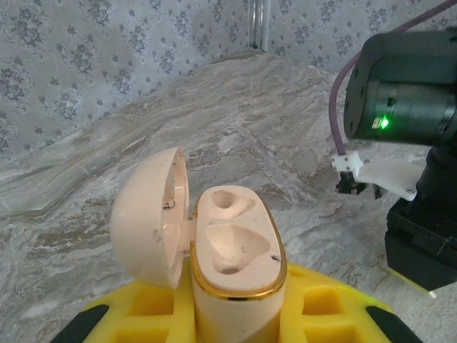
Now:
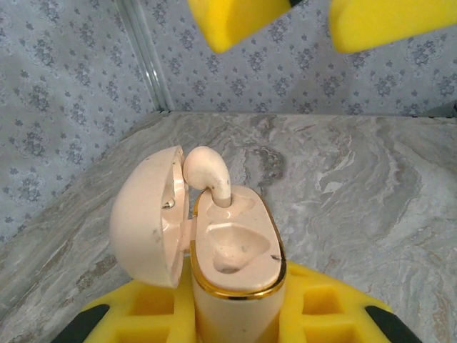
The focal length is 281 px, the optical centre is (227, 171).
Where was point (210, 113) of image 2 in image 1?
[305, 64]
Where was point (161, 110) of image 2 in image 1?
[254, 47]
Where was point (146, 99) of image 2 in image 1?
[244, 31]
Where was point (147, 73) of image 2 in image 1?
[254, 4]
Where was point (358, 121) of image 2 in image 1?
out of view
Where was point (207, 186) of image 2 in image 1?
moved
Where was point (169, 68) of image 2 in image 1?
[279, 4]
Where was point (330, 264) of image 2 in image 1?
hidden
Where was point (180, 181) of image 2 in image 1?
moved
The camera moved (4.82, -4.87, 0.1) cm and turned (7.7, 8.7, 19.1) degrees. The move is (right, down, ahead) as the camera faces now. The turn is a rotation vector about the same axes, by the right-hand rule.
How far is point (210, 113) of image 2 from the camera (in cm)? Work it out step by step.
In image 1: (305, 64)
Lens distortion: small
Without the rotation = (305, 64) rotated by (-7.7, -8.7, -19.1) degrees = (229, 95)
Shift in x = 229 - 210 = 19 px
Pixels from centre = 229 - 227 = 2 px
Depth = (focal length * move right - pixels from centre * move ahead) / shift = (281 * 4.82 - 2 * 0.1) / 19 = (1354.42 - 0.2) / 19 = 1354.22 / 19 = 71.3 cm
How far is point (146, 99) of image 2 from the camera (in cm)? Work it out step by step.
In image 1: (244, 31)
Lens distortion: small
Without the rotation = (244, 31) rotated by (-7.7, -8.7, -19.1) degrees = (163, 82)
Shift in x = 163 - 146 = 17 px
Pixels from centre = 163 - 227 = -64 px
Depth = (focal length * move right - pixels from centre * move ahead) / shift = (281 * 4.82 - (-64) * 0.1) / 17 = (1354.42 - (-6.4)) / 17 = 1360.82 / 17 = 80.0 cm
